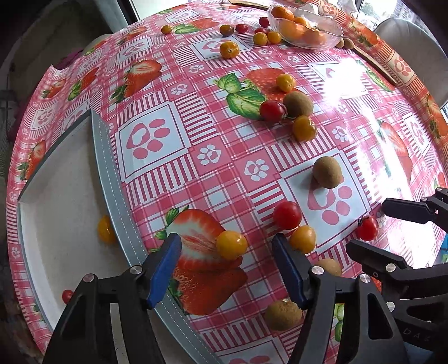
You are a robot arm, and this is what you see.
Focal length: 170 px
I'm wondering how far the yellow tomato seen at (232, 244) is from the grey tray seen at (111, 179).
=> around 4.2 inches
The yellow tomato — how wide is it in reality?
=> around 0.8 inches
